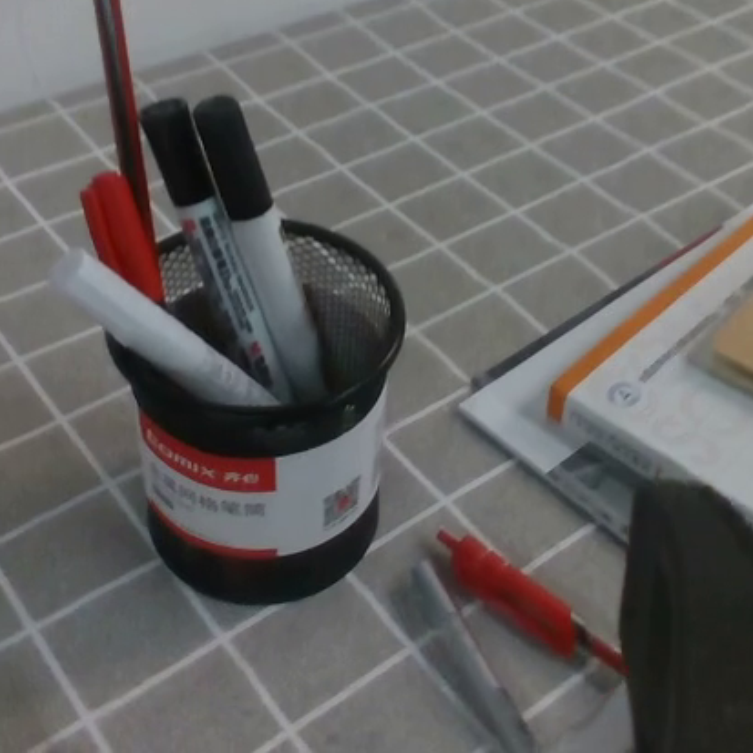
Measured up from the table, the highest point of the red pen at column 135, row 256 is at 5.2 inches.
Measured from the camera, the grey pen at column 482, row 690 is 13.6 inches away.
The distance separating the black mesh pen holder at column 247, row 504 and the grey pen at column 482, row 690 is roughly 3.7 inches.
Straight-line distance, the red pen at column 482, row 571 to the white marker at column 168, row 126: 7.0 inches.
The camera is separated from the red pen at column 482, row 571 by 14.6 inches.
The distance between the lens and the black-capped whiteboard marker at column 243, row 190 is 13.3 inches.
